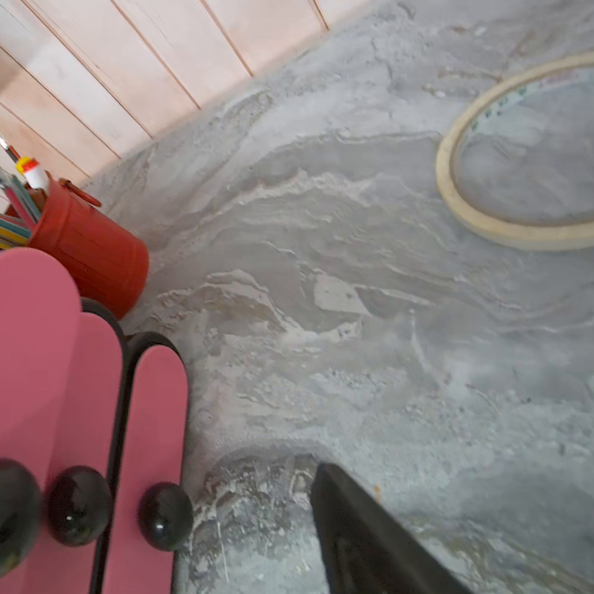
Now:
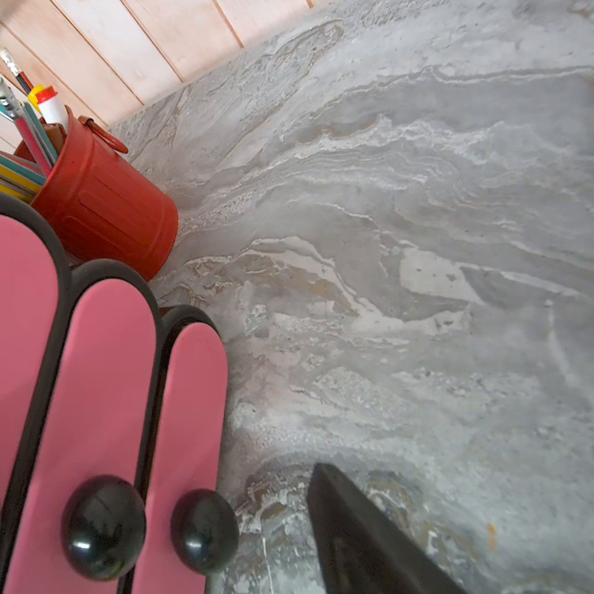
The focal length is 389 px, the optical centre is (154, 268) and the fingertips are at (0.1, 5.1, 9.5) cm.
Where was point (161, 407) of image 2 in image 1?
[128, 417]
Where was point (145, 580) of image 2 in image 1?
[117, 564]
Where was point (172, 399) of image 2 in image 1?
[136, 410]
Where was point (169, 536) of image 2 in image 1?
[136, 522]
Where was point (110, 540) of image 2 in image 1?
[82, 513]
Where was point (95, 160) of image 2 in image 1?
[72, 215]
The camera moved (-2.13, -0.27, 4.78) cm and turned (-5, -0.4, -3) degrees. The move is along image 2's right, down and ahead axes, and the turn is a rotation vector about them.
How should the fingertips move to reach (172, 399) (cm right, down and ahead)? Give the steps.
Same point in image 1: (136, 410)
Lens distortion: small
Without the rotation = (136, 410) rotated by (5, 0.4, 3) degrees = (133, 372)
Disparity in x = 133 - 172 = -39 px
Pixels from centre = 133 - 154 = -21 px
Depth = (focal length * move right - pixels from centre * move ahead) / disparity = (389 * (-2.13) - (-21) * 4.78) / (-39) = (-828.57 - (-100.38)) / (-39) = -728.19 / (-39) = 18.7 cm
Right of the camera: about 0.9 cm
Down from the camera: about 5.9 cm
Offset = (right, down, depth) - fingertips = (0.9, 5.9, 18.7) - (0.1, 5.1, 9.5) = (0.8, 0.8, 9.2) cm
If I closed now, would that point be between the fingertips? no
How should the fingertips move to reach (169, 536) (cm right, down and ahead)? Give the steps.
Same point in image 1: (136, 522)
Lens distortion: small
Without the rotation = (136, 522) rotated by (5, 0.4, 3) degrees = (128, 475)
Disparity in y = 475 - 536 = -61 px
Pixels from centre = 475 - 268 = 207 px
Depth = (focal length * move down - pixels from centre * move ahead) / disparity = (389 * (-0.27) - 207 * 4.78) / (-61) = (-105.03 - 989.46) / (-61) = -1094.49 / (-61) = 17.9 cm
Right of the camera: about 0.7 cm
Down from the camera: about 11.5 cm
Offset = (right, down, depth) - fingertips = (0.7, 11.5, 17.9) - (0.1, 5.1, 9.5) = (0.6, 6.4, 8.4) cm
If I closed now, would that point be between the fingertips? no
